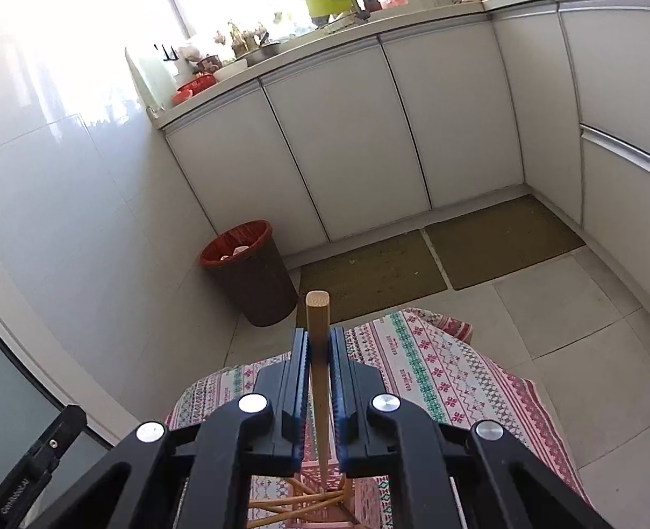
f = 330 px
Which sits further from the lens, the spot at pixel (281, 494) or the spot at pixel (499, 174)? Answer in a sentence. My answer is the spot at pixel (499, 174).
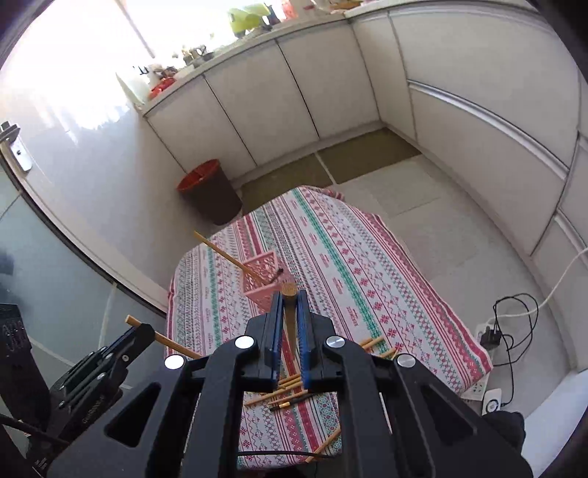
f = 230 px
Which sits further from the lens, the spot at pixel (333, 148) or the spot at pixel (164, 316)? Answer in a sentence. My answer is the spot at pixel (333, 148).
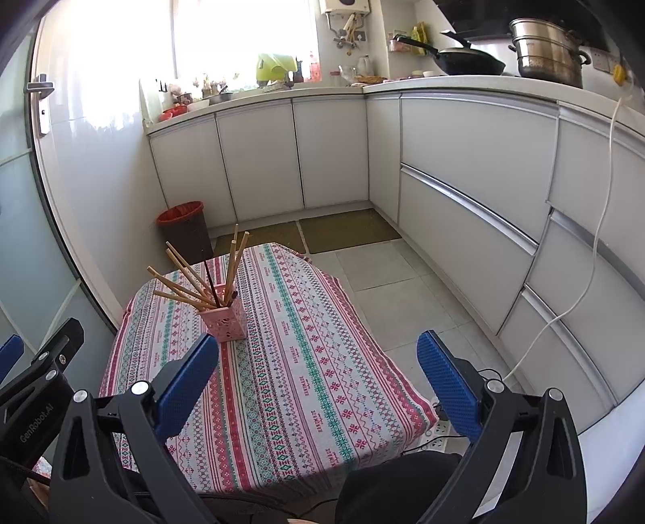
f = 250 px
Which sits further from the lens, the spot at pixel (170, 377) or the spot at pixel (184, 196)? Answer in a sentence. My answer is the spot at pixel (184, 196).
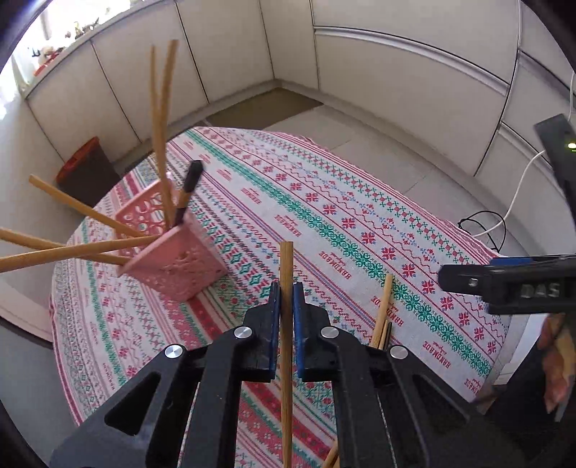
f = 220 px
Which sits further from the lens, the spot at pixel (318, 318) or the spot at pixel (383, 275)? Answer in a sentence. My answer is the spot at pixel (383, 275).
